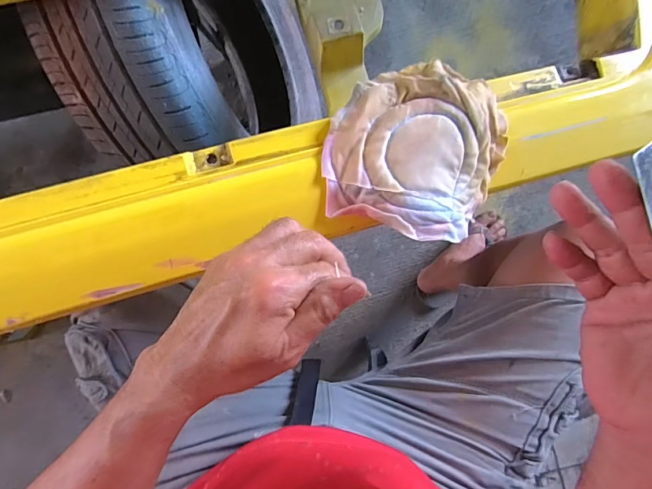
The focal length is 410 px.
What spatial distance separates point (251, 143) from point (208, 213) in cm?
7.6

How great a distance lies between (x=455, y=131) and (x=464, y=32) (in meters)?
0.873

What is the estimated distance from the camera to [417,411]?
1.492 ft

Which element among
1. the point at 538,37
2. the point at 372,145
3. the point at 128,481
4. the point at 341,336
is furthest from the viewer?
the point at 538,37

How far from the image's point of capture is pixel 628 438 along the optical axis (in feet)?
0.780

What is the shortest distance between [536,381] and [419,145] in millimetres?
279

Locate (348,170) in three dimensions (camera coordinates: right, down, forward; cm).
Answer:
(2.0, -6.5, 35.7)

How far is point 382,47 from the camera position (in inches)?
41.44

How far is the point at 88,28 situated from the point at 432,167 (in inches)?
14.06

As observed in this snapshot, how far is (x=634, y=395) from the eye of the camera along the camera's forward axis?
0.230 m

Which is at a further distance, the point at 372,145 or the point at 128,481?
the point at 372,145

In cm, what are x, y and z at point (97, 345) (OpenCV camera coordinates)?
(-24.1, 10.6, 43.2)

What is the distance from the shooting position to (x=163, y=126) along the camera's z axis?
17.09 inches

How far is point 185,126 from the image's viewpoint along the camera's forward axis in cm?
43.8

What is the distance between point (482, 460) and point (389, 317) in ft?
1.782

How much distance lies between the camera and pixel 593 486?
26.4 cm

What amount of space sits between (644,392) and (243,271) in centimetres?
23.7

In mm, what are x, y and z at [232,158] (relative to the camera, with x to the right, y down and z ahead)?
(-83, -76, 363)

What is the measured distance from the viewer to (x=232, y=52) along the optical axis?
86.8 centimetres

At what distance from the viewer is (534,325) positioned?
0.439m

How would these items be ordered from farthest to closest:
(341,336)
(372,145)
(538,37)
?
1. (538,37)
2. (341,336)
3. (372,145)

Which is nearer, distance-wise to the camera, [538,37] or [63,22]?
[63,22]

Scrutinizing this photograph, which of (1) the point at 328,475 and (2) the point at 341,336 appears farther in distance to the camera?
(2) the point at 341,336
